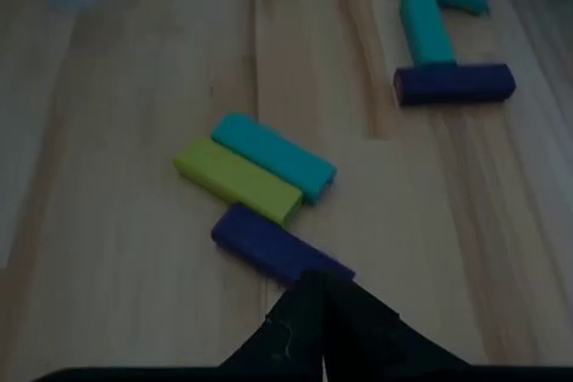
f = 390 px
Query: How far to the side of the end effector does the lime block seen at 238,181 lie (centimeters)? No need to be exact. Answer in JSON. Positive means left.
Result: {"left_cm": 4}
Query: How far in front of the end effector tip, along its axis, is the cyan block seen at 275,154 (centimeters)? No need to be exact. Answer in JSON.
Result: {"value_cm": 13}
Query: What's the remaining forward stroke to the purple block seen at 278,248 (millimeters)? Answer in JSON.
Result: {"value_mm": 92}
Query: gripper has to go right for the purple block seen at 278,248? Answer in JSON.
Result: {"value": false}
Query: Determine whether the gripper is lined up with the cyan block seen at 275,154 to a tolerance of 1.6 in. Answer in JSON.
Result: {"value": true}
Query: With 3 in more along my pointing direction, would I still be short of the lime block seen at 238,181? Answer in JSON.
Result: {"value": true}
